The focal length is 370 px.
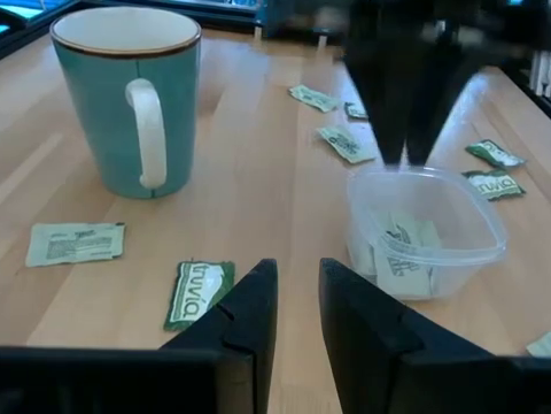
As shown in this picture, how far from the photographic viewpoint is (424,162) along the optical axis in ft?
0.814

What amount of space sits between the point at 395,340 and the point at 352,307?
0.046 feet

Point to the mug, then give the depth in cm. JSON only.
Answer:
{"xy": [129, 101], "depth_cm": 22.1}

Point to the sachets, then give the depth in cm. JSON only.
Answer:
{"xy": [75, 244], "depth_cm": 24.6}

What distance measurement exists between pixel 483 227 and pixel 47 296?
10.70 inches

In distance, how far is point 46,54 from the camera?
0.478 metres

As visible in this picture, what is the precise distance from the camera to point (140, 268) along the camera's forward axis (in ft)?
0.782

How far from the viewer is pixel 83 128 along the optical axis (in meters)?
0.256

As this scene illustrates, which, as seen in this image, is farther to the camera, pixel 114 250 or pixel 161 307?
pixel 114 250

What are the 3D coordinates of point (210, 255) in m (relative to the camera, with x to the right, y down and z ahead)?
(-0.045, 0.034, 0.255)

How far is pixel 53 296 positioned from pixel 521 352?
28.5 cm

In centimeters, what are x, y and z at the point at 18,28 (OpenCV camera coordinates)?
(-35.5, -24.7, 48.9)

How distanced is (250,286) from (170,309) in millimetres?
153

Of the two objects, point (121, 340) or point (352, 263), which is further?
point (352, 263)

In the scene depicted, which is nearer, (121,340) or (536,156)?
(121,340)

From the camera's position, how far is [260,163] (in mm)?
347

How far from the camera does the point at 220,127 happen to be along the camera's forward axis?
388 millimetres

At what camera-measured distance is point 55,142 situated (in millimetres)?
332

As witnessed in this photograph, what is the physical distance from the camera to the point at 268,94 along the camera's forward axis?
1.504ft
